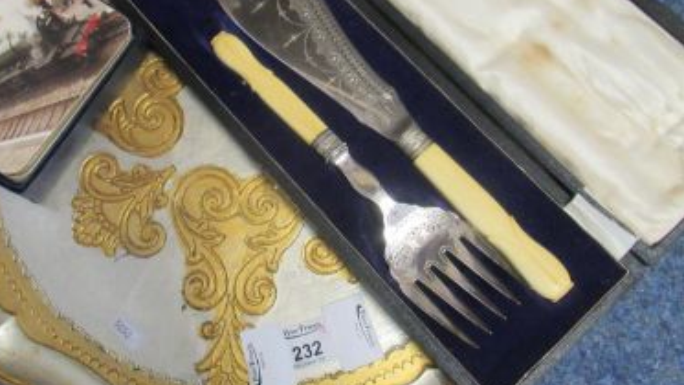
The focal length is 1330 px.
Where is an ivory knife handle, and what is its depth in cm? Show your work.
Position in the image: (496, 224)
Edge pixels: (424, 151), (565, 294)
Size in the image = sqrt((565 - 424)^2 + (294 - 151)^2) = 201 px
Actual size: about 12.1 cm
Depth = focal length * actual size / size in the image = 1330 * 12.1 / 201 = 80.1 cm
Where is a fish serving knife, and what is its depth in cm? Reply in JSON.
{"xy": [358, 88], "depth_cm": 83.7}
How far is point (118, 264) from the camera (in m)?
0.86
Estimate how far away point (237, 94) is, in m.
0.84
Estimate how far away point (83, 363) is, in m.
0.83
